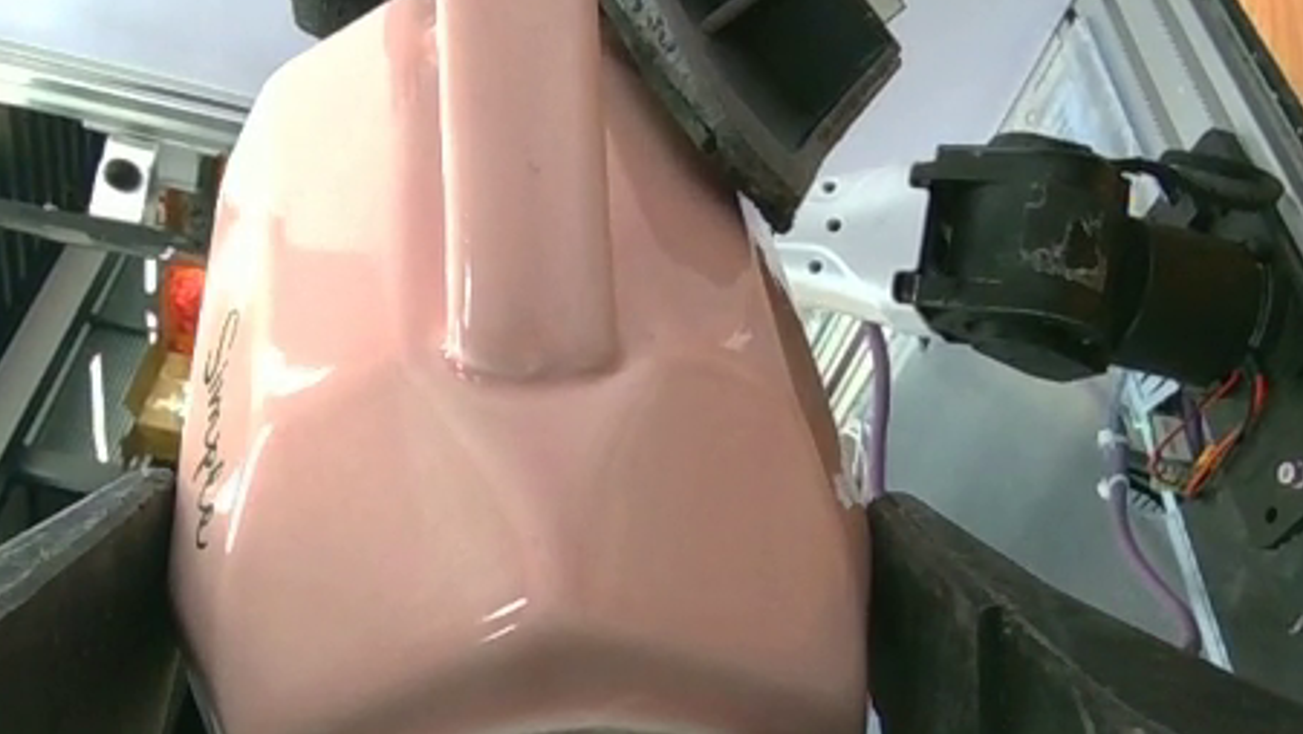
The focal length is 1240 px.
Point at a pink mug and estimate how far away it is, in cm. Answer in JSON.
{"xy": [521, 567], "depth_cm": 10.3}
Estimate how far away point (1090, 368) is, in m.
0.485
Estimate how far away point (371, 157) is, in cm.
13.6
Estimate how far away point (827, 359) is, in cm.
108.5
